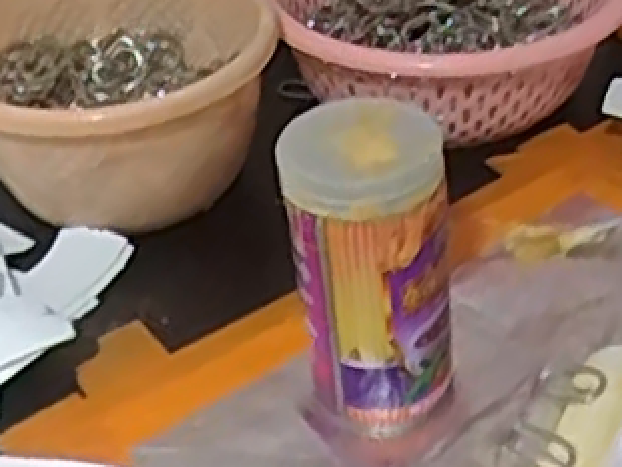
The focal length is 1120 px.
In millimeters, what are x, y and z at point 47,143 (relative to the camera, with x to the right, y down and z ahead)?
(-126, -44, 545)

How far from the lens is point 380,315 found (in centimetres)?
45.5

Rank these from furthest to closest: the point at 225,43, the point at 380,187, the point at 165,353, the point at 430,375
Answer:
the point at 225,43 > the point at 165,353 > the point at 430,375 > the point at 380,187

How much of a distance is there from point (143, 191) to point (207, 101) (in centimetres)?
6.0

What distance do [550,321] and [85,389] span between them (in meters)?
0.218

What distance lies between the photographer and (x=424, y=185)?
42.8 centimetres

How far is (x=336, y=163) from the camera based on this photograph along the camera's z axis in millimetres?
432

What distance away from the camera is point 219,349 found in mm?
539

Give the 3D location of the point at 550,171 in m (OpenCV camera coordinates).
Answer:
(0.133, -0.034, 0.615)

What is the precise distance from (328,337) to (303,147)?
8.6 centimetres

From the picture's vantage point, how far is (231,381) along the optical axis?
0.528 m

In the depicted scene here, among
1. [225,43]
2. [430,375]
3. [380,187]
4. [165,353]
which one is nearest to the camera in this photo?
[380,187]

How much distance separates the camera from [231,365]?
0.533 meters

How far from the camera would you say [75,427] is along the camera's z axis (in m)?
0.507

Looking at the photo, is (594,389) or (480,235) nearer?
(594,389)

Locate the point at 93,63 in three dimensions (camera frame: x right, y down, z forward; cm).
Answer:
(-12.5, -9.8, 64.8)

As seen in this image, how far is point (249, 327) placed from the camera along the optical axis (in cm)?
54.7

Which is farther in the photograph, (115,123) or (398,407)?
(115,123)

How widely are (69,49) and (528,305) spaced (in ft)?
1.003

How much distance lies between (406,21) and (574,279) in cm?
21.2

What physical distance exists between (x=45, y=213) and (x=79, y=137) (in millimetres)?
75

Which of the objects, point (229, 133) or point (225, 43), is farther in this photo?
point (225, 43)

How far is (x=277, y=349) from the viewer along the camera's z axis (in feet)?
1.753
